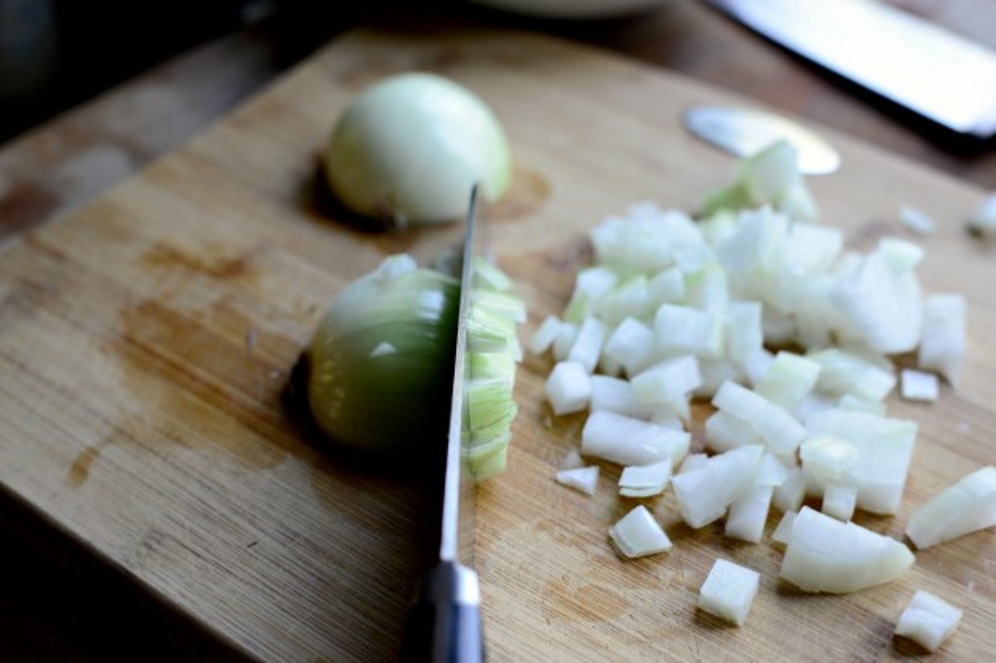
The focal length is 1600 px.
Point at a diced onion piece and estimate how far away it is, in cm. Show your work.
Location: (839, 556)
Endpoints: (786, 549), (911, 564)
Apparent span = √((911 − 786)² + (564 − 549)²) = 126 px
Physical span ≈ 4.2 cm
Distance = focal length × physical span ÷ apparent span = 1600 × 4.2 ÷ 126 = 53.3 cm
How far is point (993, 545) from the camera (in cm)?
55.7
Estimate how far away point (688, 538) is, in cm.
55.2
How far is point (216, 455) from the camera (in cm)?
56.7
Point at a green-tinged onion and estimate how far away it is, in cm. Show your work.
Location: (415, 365)
Endpoints: (310, 347), (514, 379)
Apparent span = √((514 − 310)² + (379 − 347)²) = 206 px
Physical span ≈ 7.3 cm
Distance = focal length × physical span ÷ apparent span = 1600 × 7.3 ÷ 206 = 56.7 cm
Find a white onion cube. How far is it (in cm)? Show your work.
Location: (632, 440)
Endpoints: (582, 432), (686, 448)
Apparent span = √((686 − 582)² + (448 − 432)²) = 105 px
Physical span ≈ 3.8 cm
Distance = focal length × physical span ÷ apparent span = 1600 × 3.8 ÷ 105 = 57.9 cm
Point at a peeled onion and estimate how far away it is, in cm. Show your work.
Location: (416, 151)
Endpoints: (325, 159), (506, 143)
Apparent span = √((506 − 325)² + (159 − 143)²) = 182 px
Physical span ≈ 7.6 cm
Distance = focal length × physical span ÷ apparent span = 1600 × 7.6 ÷ 182 = 66.8 cm
